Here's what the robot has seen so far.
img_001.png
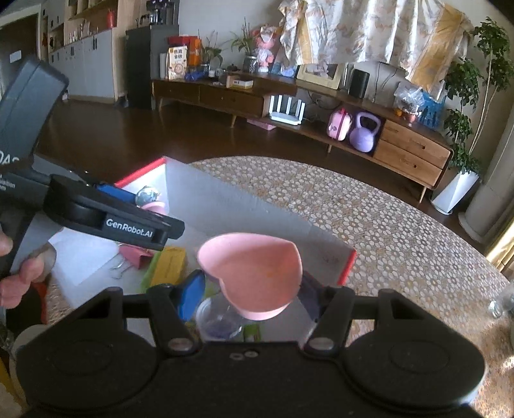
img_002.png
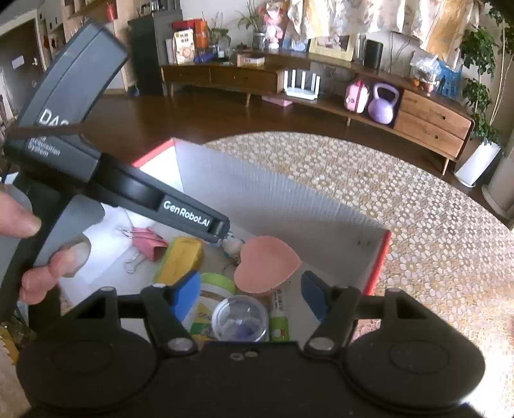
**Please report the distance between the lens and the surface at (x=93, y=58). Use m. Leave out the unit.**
0.071

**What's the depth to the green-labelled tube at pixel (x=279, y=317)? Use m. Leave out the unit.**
0.223

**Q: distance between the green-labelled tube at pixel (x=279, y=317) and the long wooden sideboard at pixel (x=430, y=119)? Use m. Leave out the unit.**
1.520

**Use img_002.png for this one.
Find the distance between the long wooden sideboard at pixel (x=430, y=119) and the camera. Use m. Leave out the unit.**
1.059

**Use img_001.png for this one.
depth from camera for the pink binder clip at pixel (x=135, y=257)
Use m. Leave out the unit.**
0.288

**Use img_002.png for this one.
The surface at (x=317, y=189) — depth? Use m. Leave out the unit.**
0.380

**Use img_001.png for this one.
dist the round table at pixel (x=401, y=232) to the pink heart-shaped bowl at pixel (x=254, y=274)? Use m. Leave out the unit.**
0.406

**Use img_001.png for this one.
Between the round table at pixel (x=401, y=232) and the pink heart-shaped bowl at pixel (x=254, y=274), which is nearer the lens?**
pink heart-shaped bowl

